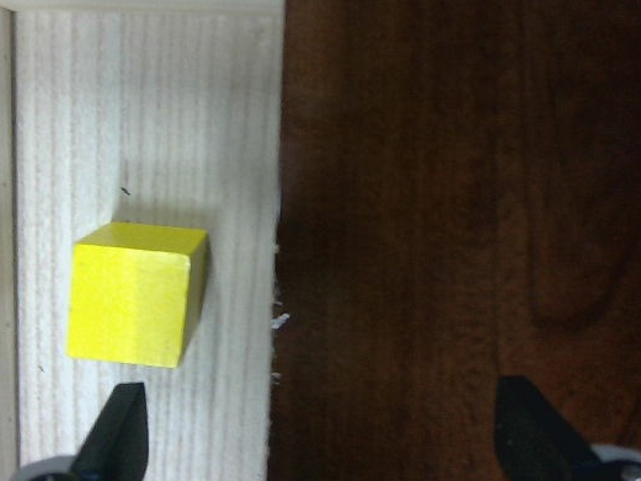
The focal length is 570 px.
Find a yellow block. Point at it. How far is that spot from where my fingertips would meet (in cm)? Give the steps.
Where the fingertips would meet: pixel (317, 392), depth: about 16.0 cm
Yellow block: pixel (137, 293), depth: about 24.0 cm
Forward = object depth - fingertip depth = 24.0 - 16.0 = 8.0 cm
Right of the fingertips: about -6.9 cm
Down from the fingertips: about -1.3 cm
Straight-line distance = sqrt(forward^2 + right^2 + down^2) = sqrt(8.0^2 + (-6.9)^2 + (-1.3)^2) = 10.6 cm
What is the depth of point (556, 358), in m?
0.205
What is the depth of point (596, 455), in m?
0.111
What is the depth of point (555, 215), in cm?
19.8
